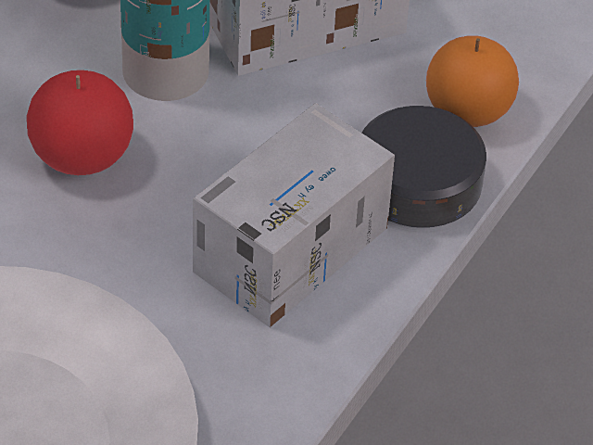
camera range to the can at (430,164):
4.8 ft.
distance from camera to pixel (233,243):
4.5 ft.
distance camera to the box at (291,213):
4.5 ft.
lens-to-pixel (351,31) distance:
5.2 ft.
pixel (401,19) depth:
5.2 ft.
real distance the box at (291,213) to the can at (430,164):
0.4 ft.
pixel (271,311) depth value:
4.6 ft.
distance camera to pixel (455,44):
5.0 ft.
